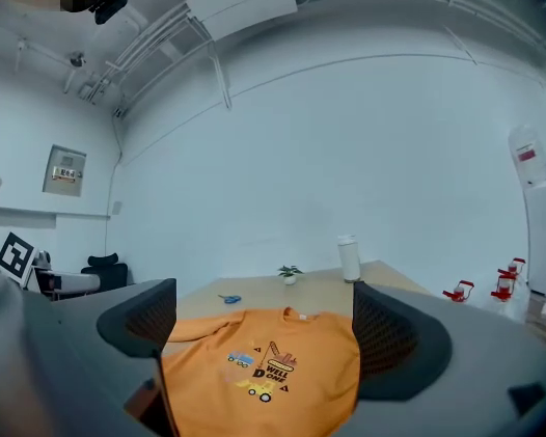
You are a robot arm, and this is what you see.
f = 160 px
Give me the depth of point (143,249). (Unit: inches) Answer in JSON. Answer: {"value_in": 49.5}
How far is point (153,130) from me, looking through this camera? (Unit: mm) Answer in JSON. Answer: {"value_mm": 1290}
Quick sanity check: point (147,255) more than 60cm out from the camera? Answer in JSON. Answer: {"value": true}
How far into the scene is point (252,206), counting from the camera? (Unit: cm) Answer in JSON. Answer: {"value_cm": 96.9}
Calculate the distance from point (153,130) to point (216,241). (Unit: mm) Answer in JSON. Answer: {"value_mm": 1479}
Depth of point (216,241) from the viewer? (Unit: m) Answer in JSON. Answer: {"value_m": 1.035}
